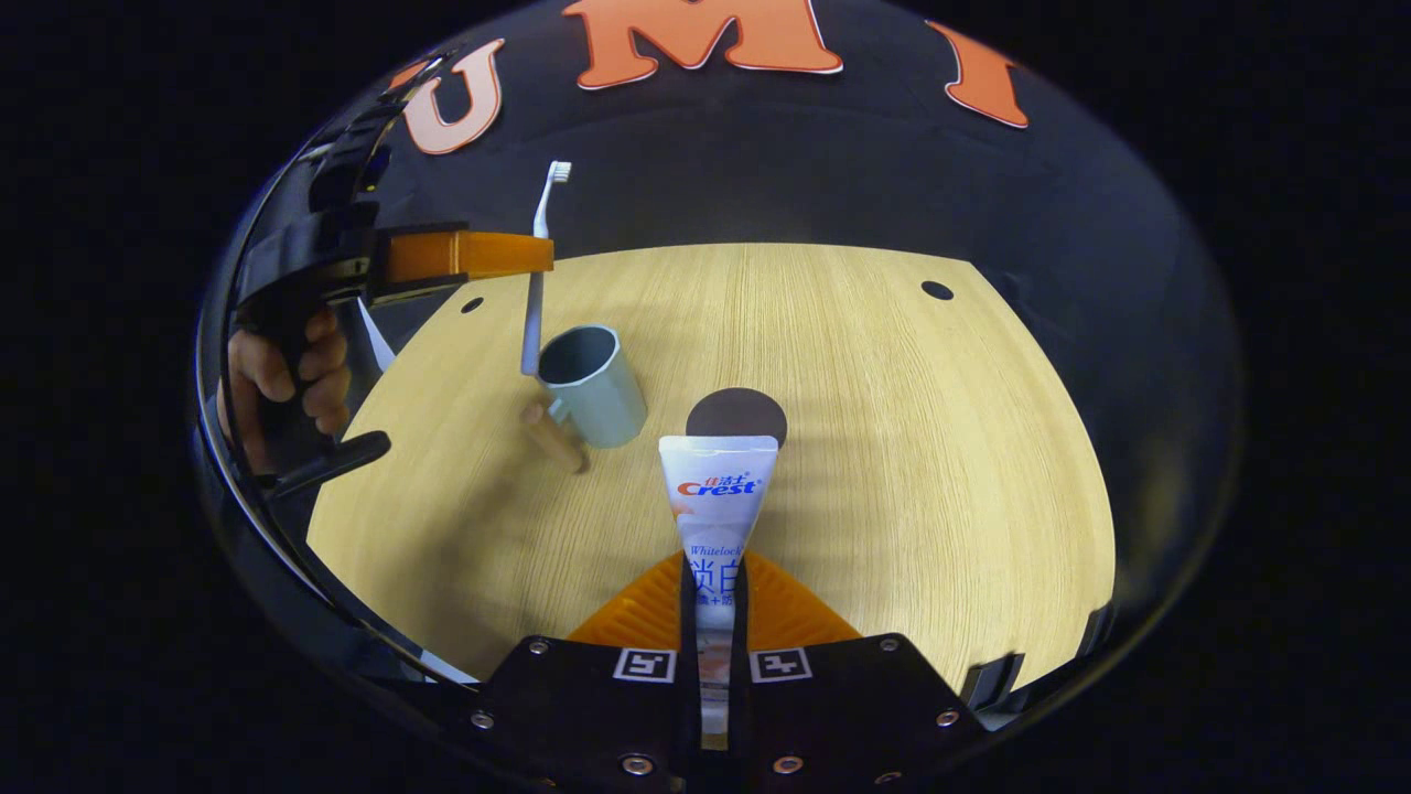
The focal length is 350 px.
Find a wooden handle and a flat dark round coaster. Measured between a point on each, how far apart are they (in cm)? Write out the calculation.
Wooden handle: at (553, 439), depth ≈ 27.5 cm
Flat dark round coaster: at (736, 416), depth ≈ 33.2 cm
Gap in the image plane ≈ 15.8 cm
Depth gap = 33.2 − 27.5 = 5.7 cm
Total distance = √(gap in the image plane² + depth gap²) = √(15.8² + 5.7²) = 16.8 cm
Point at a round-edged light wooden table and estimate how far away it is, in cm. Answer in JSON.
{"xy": [937, 464], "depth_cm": 26.3}
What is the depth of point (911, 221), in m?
0.44
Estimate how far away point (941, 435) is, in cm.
28.0
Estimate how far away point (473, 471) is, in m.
0.33
